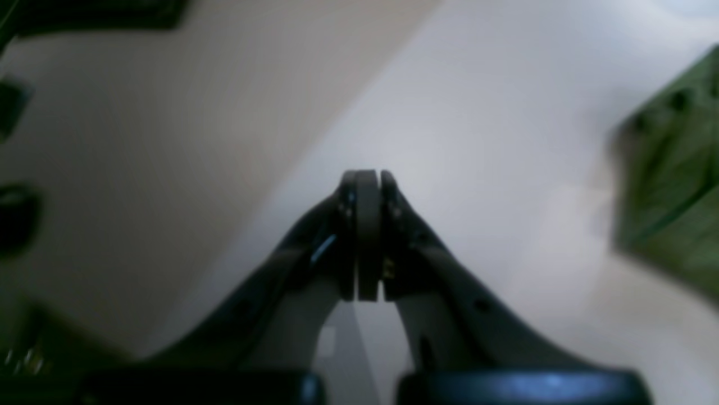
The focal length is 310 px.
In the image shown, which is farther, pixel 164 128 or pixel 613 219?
pixel 164 128

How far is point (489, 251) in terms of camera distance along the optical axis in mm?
178

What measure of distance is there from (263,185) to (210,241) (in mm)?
61

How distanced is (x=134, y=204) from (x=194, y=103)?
108mm

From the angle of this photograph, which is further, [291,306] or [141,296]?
[141,296]

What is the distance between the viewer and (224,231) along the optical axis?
240 millimetres

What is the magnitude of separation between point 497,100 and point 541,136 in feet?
0.12

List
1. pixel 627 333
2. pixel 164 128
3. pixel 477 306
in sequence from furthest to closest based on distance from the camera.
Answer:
pixel 164 128, pixel 627 333, pixel 477 306

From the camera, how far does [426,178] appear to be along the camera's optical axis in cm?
20.1

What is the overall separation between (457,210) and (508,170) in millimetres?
39

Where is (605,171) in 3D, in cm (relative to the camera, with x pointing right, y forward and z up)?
(13.3, 16.8, 1.9)

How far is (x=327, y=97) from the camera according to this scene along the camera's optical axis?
24.3cm

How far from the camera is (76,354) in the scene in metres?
0.25

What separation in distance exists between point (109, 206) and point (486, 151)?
33.4 cm

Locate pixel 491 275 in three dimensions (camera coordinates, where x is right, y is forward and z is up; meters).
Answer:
(0.072, 0.174, -0.040)

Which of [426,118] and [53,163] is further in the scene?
[53,163]

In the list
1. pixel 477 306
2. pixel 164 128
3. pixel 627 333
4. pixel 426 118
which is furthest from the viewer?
pixel 164 128

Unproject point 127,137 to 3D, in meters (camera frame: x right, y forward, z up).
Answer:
(-0.240, 0.305, 0.069)

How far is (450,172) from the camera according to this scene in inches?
7.74

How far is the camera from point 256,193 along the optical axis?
0.24 meters

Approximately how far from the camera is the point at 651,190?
155 millimetres

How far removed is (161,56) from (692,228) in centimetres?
45.0

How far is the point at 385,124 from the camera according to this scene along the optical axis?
0.22m
